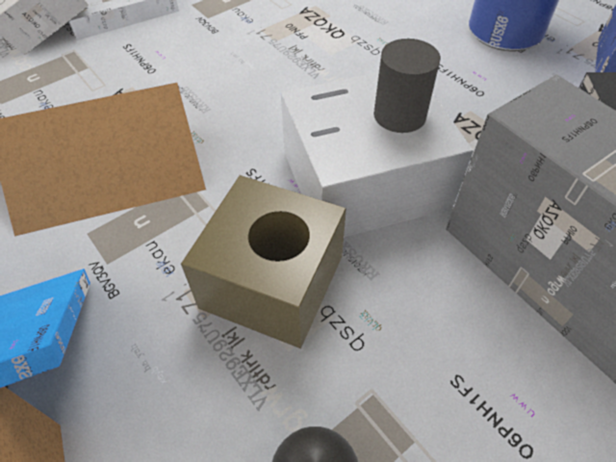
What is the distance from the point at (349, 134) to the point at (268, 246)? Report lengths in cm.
8.2 cm

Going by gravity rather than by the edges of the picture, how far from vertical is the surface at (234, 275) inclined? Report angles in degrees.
90°

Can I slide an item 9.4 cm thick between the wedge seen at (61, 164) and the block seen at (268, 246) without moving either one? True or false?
False

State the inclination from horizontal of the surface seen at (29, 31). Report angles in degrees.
90°

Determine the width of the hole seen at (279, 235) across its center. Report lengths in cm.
3.2 cm

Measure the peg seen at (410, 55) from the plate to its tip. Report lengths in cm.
4.2 cm

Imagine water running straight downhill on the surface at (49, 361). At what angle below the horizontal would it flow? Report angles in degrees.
50°

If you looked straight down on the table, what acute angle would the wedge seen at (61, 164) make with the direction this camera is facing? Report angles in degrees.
72°

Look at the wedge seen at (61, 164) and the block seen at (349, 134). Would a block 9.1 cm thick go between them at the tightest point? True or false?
False

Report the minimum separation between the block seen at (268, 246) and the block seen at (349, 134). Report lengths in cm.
0.5 cm

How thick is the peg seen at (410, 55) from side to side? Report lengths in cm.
3.2 cm

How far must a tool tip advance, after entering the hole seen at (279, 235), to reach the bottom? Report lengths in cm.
4.6 cm

